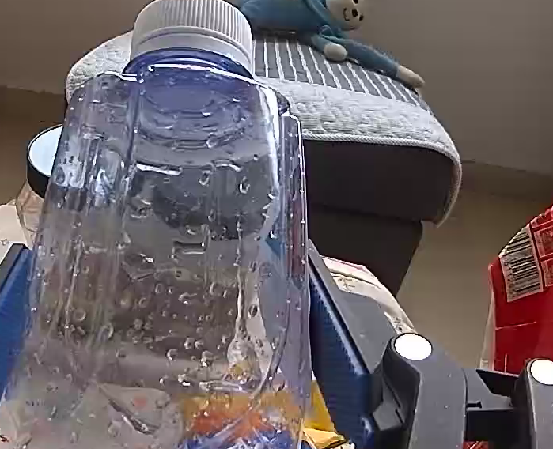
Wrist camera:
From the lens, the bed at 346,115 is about 62.5 centimeters away.
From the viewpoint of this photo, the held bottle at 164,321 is 8.3 centimeters away.
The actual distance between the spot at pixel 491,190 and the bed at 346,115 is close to 95.2 centimeters.
